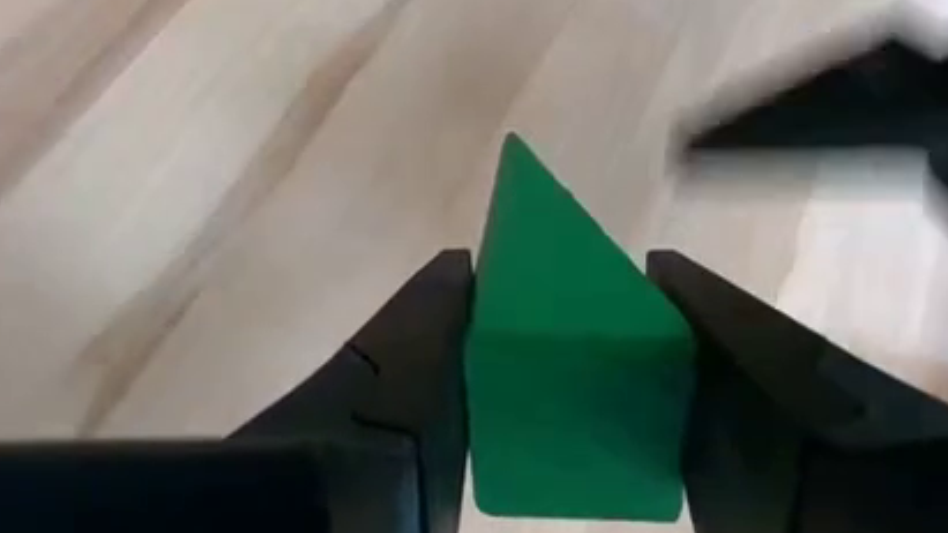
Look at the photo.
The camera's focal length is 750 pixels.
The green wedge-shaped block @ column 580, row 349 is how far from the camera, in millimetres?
79 mm
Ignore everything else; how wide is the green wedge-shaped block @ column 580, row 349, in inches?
0.9 in
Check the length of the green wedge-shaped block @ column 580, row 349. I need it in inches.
1.5 in
